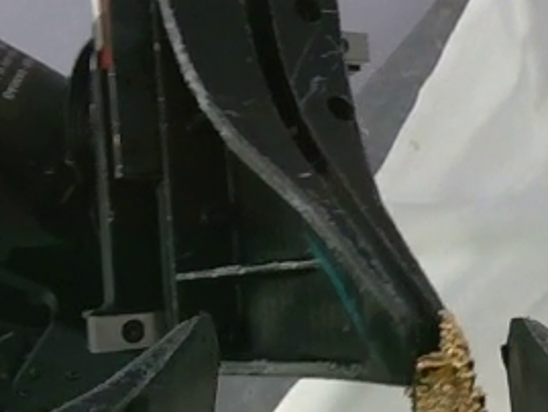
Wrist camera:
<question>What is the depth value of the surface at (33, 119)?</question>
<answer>27.4 cm</answer>
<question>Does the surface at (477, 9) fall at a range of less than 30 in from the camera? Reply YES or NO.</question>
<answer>YES</answer>
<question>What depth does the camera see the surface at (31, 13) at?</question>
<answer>65.0 cm</answer>
